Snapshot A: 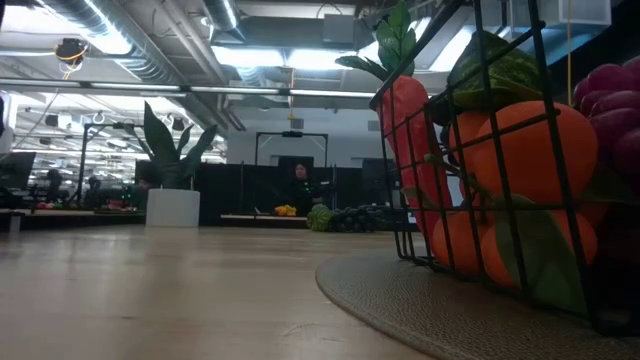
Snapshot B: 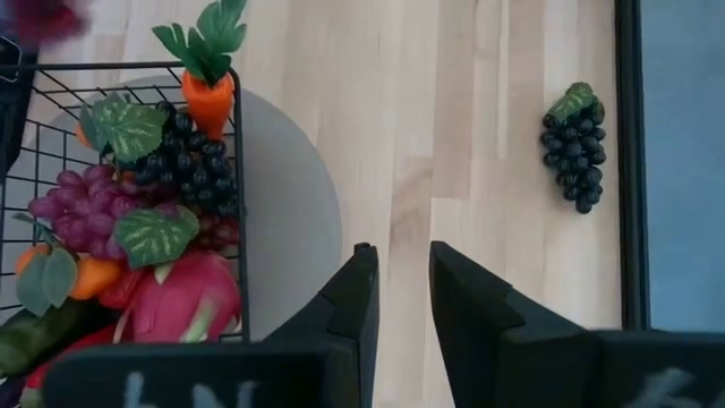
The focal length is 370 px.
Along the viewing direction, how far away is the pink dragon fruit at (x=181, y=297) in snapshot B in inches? 12.3 inches
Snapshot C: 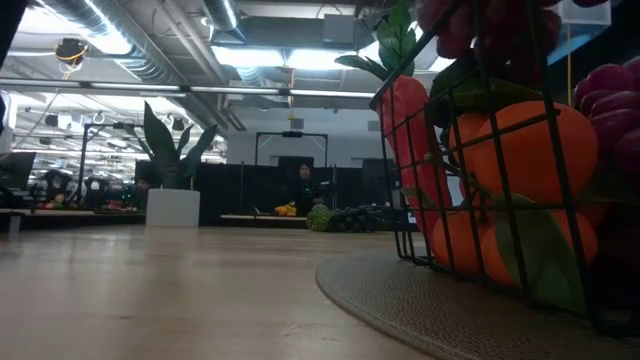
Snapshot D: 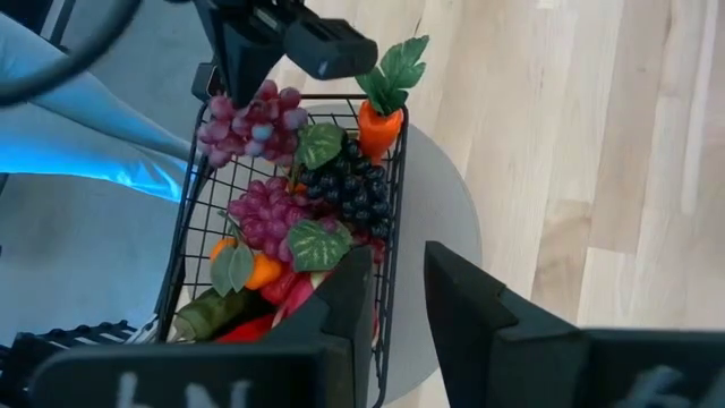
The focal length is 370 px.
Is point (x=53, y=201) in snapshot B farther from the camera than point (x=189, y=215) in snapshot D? nope
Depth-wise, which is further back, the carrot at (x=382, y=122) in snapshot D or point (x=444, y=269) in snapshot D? the carrot at (x=382, y=122) in snapshot D
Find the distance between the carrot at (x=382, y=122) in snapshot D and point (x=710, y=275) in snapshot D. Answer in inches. 14.3 inches
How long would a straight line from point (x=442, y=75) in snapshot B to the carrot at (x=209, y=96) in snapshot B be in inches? 11.4 inches
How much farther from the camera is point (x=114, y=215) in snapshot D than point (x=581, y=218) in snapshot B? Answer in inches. 34.1 inches
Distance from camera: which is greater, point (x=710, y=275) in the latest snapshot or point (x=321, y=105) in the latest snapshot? point (x=321, y=105) in the latest snapshot
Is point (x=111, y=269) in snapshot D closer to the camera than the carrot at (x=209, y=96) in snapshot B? nope
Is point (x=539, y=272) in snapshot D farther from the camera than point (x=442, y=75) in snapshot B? nope
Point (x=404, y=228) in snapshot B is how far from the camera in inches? 17.1 inches
